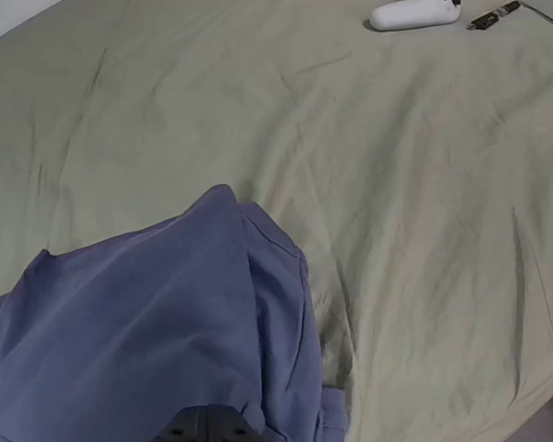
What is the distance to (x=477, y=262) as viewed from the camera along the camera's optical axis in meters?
0.21

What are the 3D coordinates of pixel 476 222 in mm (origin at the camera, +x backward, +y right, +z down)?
(-225, 129, -1)

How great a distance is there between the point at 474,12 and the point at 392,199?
13.41 inches

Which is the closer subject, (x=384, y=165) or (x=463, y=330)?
(x=463, y=330)

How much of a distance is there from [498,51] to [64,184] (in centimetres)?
45.5

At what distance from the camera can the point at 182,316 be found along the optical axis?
19.3 cm

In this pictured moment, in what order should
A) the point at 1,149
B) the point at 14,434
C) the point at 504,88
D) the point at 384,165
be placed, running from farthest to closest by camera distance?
the point at 1,149 > the point at 504,88 > the point at 384,165 > the point at 14,434

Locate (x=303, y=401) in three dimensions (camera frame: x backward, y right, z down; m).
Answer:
(-0.164, 0.015, 0.083)

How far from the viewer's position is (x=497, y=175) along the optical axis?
245 millimetres

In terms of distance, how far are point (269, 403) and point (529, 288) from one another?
16.4cm

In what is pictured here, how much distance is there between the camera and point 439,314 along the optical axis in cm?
19.5

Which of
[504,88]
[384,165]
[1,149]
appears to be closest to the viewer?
[384,165]

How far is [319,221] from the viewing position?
242 mm

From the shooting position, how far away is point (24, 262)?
0.852 feet

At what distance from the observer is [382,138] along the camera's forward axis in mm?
279

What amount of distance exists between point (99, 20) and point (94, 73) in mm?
240

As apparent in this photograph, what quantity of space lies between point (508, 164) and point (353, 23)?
248mm

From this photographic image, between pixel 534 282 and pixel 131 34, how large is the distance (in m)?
0.56

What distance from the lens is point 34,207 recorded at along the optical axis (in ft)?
0.97

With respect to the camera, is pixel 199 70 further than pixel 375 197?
Yes

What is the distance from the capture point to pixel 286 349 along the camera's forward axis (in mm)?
179

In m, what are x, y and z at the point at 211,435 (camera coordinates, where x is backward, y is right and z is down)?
(-0.082, -0.014, 0.052)
